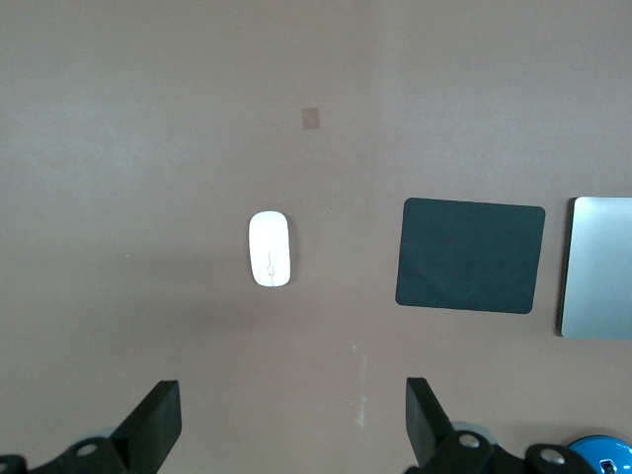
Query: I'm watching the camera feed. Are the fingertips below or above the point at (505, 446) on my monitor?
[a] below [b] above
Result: [b] above
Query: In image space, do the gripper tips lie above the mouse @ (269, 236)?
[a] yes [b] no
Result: [b] no
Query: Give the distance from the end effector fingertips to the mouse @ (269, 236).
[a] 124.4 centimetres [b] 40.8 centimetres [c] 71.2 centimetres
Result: [b] 40.8 centimetres
